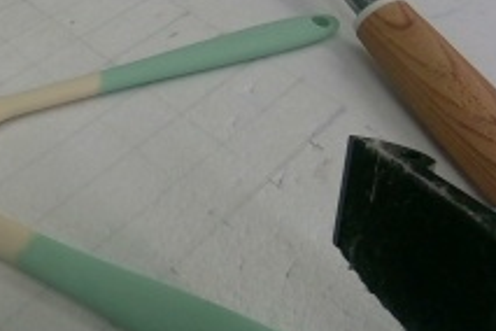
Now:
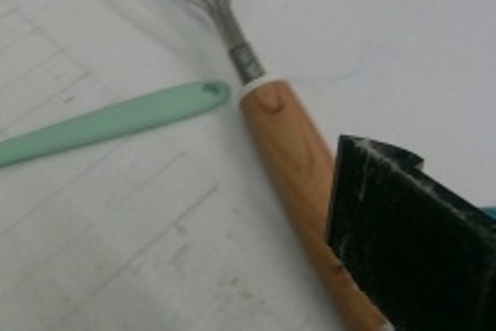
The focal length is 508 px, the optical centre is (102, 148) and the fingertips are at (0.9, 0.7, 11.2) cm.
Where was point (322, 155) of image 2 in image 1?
[464, 63]
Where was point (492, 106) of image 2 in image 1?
out of view
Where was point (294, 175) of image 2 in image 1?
[437, 83]
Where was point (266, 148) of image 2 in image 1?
[399, 62]
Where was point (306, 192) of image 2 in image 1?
[453, 96]
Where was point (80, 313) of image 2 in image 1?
[229, 224]
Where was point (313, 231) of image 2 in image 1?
[468, 134]
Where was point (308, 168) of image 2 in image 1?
[452, 74]
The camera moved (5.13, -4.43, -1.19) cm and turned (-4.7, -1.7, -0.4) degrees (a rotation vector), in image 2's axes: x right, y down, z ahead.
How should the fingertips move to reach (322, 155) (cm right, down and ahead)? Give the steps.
Match in image 1: (464, 63)
Lens distortion: small
With the camera's turn undone = (464, 63) rotated by (4.7, 1.7, 0.4) degrees = (495, 20)
Disparity in x = 495 - 322 = 173 px
Pixels from centre = 495 - 102 = 393 px
Depth = (focal length * move right - pixels from centre * move ahead) / disparity = (508 * 5.13 - 393 * (-1.19)) / 173 = (2606.04 - (-467.67)) / 173 = 3073.71 / 173 = 17.8 cm
Right of the camera = (x - centre x) * depth / focal length = (322 - 102) * 17.8 / 508 = 7.7 cm
Down from the camera = (y - centre y) * depth / focal length = (155 - 148) * 17.8 / 508 = 0.2 cm
From the fingertips = (right, down, depth) - fingertips = (7.7, 0.2, 17.8) - (0.9, 0.7, 11.2) = (6.8, -0.5, 6.6) cm
Between the fingers? no
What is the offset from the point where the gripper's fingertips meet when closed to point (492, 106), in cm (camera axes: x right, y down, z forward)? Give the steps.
Match in image 1: out of view, so can't triangulate
Depth by eye ≈ 21.2 cm
Right of the camera ≈ 16.5 cm
Down from the camera ≈ -1.8 cm
From the fingertips = (right, down, depth) - fingertips = (16.5, -1.8, 21.2) - (0.9, 0.7, 11.2) = (15.6, -2.5, 10.0) cm
Between the fingers? no
